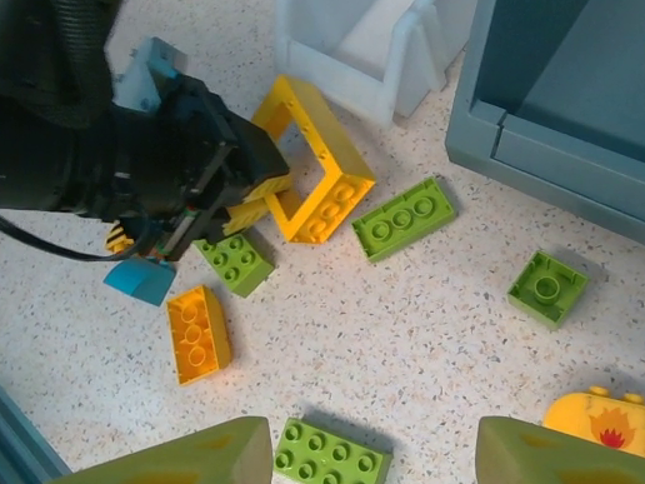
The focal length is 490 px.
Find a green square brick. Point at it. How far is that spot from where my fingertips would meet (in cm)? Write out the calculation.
Where the fingertips would meet: pixel (372, 440), depth ≈ 9.3 cm
Green square brick: pixel (548, 288), depth ≈ 27.2 cm
Ahead = object depth - fingertip depth = 27.2 - 9.3 = 17.9 cm
Right of the fingertips ≈ 10.0 cm
Down from the fingertips ≈ -1.8 cm
Straight-line distance = √(ahead² + right² + down²) = √(17.9² + 10.0² + (-1.8)²) = 20.6 cm
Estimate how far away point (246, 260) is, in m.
0.340
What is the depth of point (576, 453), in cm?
7.3
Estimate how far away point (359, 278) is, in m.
0.331
